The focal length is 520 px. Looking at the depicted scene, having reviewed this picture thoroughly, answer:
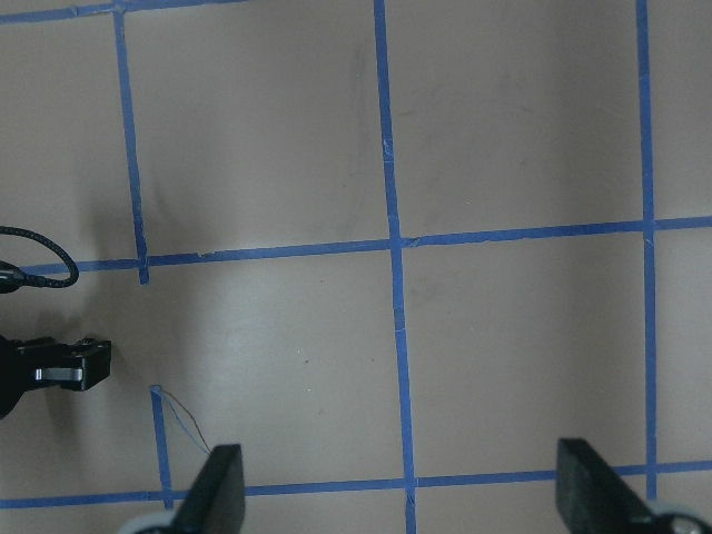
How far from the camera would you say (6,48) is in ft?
1.60

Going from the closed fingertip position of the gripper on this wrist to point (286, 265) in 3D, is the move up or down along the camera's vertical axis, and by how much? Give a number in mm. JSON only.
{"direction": "up", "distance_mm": 59}

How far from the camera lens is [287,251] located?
0.50 metres

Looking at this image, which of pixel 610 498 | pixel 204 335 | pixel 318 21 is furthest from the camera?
pixel 204 335

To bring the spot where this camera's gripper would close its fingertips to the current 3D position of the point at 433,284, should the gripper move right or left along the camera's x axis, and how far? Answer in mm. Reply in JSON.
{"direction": "right", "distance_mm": 60}

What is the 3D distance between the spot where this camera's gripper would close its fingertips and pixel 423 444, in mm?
378

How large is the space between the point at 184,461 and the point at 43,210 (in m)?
0.28

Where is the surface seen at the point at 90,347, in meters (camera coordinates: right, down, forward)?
(-0.250, 0.075, 0.483)

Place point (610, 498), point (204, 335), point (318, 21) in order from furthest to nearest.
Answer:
point (204, 335)
point (318, 21)
point (610, 498)

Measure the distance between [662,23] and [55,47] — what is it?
564 millimetres

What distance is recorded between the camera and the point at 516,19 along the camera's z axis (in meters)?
0.47

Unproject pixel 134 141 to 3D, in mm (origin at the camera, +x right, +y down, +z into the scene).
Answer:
(-214, -120, 494)

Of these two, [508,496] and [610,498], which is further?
[508,496]

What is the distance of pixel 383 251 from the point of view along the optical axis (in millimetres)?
497

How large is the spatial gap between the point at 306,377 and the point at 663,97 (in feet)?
1.40

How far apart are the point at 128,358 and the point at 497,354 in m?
0.36

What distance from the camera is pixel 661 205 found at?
19.04 inches

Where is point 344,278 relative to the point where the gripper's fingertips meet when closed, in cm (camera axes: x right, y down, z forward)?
(-2.5, -4.6, 34.1)

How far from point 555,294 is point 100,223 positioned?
44.5cm

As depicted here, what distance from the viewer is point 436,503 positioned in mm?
521

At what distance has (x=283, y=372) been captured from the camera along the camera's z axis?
0.51 meters

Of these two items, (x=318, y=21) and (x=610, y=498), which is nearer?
(x=610, y=498)

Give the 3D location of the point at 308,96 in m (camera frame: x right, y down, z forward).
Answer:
(-0.046, -0.160, 0.484)

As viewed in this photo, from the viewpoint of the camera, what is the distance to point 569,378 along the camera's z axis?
503 mm

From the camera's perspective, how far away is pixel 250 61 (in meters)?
0.48

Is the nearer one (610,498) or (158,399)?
(610,498)

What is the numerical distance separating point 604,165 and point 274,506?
0.47 metres
